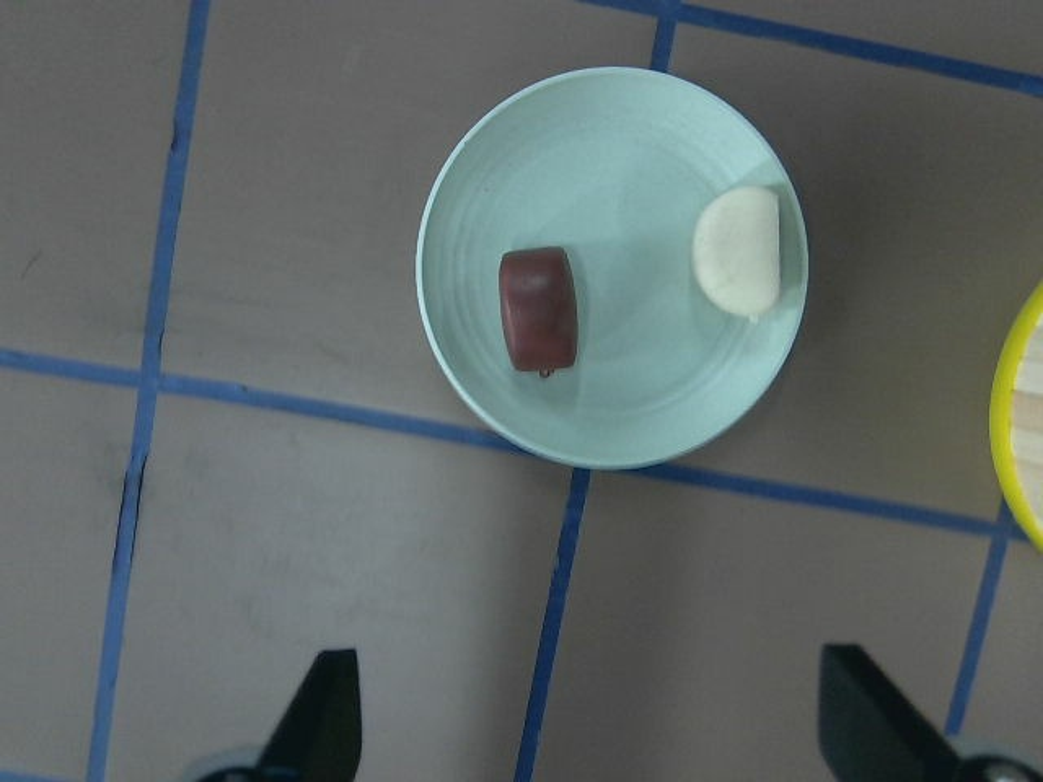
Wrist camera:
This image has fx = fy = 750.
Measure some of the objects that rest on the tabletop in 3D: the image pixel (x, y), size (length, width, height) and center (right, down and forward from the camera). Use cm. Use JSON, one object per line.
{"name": "light green plate", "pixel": [616, 168], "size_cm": [20.4, 19.9, 2.6], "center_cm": [4.7, -6.5, 40.5]}

